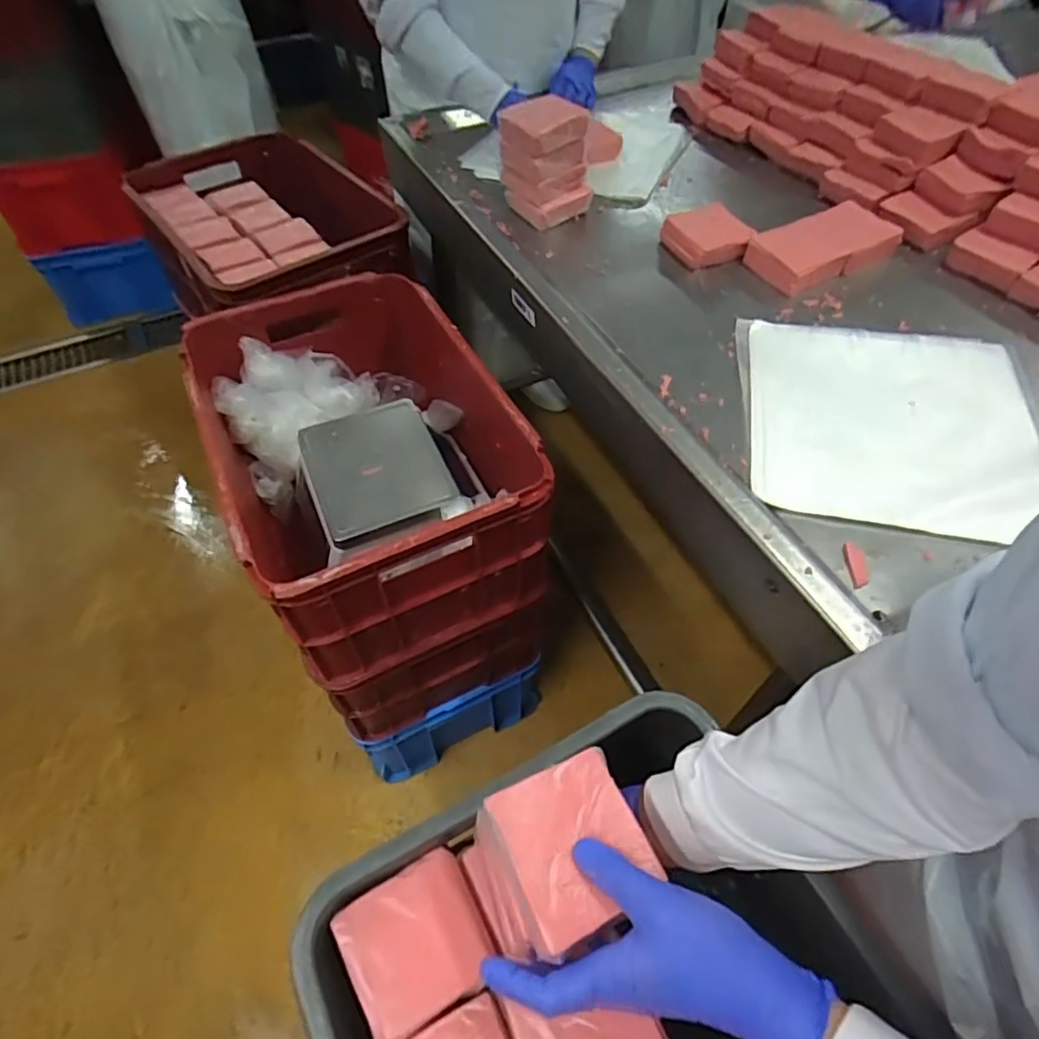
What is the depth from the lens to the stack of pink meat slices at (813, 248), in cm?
78.0
